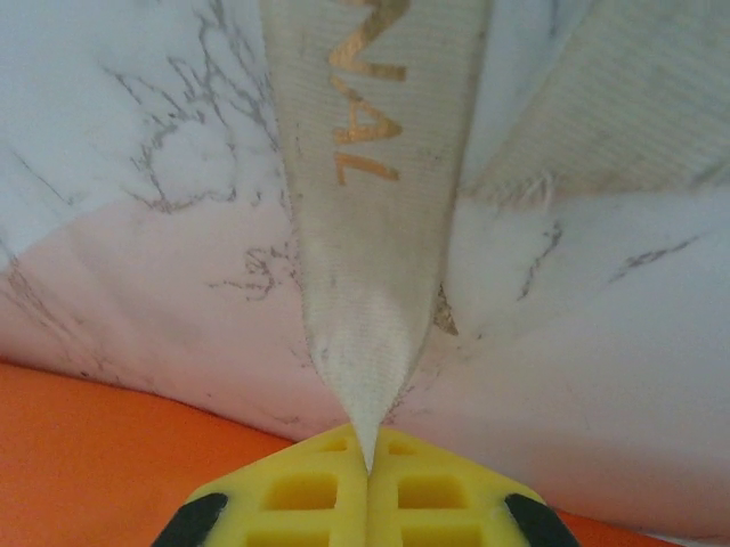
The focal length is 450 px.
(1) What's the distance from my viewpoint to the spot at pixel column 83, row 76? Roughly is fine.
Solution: Roughly 7 cm.
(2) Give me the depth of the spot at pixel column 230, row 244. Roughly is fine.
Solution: Looks like 9 cm.
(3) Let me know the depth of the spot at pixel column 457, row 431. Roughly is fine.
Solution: About 12 cm.
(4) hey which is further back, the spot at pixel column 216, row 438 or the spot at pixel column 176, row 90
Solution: Looks like the spot at pixel column 216, row 438.
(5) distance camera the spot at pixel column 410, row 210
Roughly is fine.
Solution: It's roughly 6 cm from the lens.
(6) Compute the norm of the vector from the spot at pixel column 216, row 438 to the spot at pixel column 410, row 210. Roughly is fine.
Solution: I'd say 16 cm.
